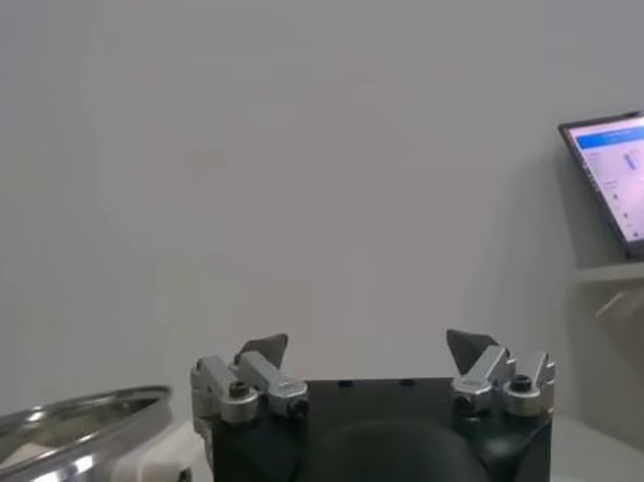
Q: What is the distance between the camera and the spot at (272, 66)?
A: 71.0 cm.
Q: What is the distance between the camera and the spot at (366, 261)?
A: 68.7 cm.
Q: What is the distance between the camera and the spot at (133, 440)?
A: 29.3 cm.
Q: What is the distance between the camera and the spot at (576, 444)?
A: 53.0 cm.
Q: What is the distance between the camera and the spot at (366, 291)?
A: 68.3 cm.
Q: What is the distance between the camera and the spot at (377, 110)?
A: 70.7 cm.
